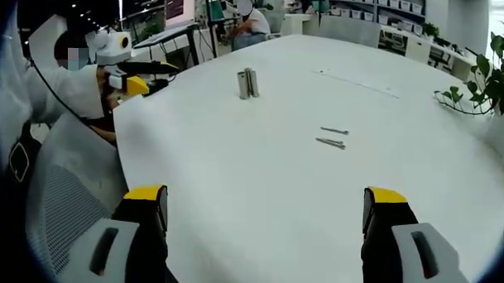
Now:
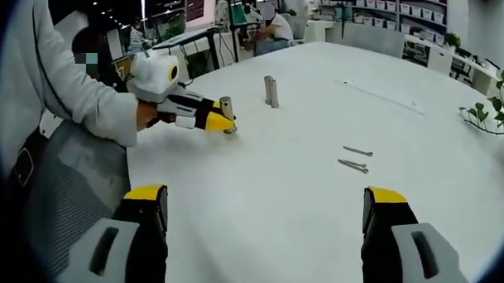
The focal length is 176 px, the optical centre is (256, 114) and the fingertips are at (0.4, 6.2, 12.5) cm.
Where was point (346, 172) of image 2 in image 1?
[324, 149]
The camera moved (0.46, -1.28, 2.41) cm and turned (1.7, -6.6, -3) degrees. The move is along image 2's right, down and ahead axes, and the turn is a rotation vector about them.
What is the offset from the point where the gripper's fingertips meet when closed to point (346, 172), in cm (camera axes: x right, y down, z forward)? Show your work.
In image 1: (324, 149)
Lens distortion: too large to triangulate
Estimated depth ~ 21.8 cm
Right of the camera ~ 13.0 cm
Down from the camera ~ 8.3 cm
From the fingertips = (right, down, depth) - fingertips = (13.0, 8.3, 21.8) - (0.4, 6.2, 12.5) = (12.6, 2.1, 9.3) cm
Between the fingers? no
